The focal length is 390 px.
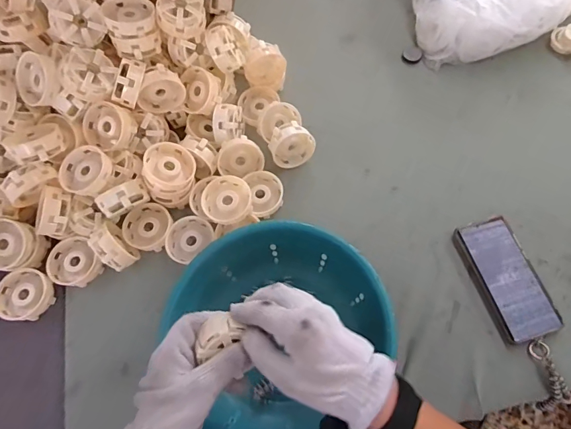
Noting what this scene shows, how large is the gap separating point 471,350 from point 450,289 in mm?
82

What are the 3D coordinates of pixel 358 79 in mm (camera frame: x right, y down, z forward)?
(132, -245, 697)

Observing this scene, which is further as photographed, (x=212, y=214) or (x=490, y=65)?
(x=490, y=65)

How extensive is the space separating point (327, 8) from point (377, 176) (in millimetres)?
371

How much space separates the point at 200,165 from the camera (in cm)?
60.7

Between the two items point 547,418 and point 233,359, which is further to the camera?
point 547,418

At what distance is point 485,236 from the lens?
55.4 cm

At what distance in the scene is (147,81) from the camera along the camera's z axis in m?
0.55

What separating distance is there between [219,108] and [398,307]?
38.8cm

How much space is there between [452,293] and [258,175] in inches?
13.02

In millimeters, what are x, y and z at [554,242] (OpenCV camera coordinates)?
(405, 42, 568)

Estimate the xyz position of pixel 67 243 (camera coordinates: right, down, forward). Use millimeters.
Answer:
(-310, 40, 587)

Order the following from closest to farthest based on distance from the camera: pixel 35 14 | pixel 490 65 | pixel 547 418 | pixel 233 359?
pixel 233 359, pixel 35 14, pixel 490 65, pixel 547 418

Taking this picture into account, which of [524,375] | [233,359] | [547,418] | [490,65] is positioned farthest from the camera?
[547,418]

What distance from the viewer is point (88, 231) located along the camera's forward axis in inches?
22.72

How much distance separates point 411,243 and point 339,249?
136 mm

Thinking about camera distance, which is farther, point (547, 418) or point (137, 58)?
point (547, 418)

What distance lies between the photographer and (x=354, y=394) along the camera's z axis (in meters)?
0.33

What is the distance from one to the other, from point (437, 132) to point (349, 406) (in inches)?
19.32

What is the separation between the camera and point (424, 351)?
1.687ft

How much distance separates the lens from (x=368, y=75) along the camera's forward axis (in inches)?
27.41

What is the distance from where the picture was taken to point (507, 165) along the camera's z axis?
0.63 metres

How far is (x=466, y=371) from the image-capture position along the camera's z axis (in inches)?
19.57
